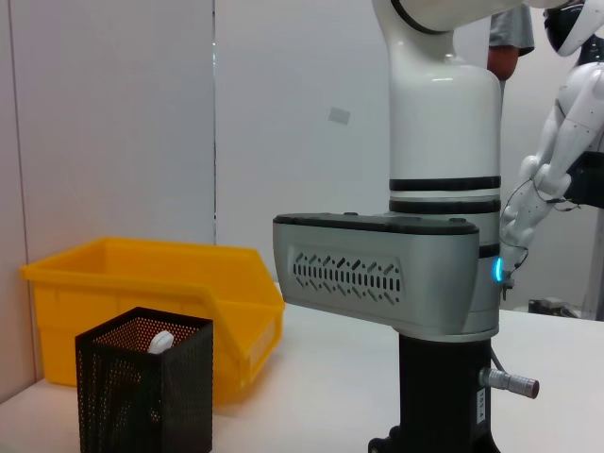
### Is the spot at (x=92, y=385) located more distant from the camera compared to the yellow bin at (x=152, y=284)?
no

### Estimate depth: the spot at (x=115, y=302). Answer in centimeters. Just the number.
51.9

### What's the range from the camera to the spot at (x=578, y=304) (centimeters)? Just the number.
247.5

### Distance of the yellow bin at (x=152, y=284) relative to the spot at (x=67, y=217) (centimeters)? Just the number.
16.3

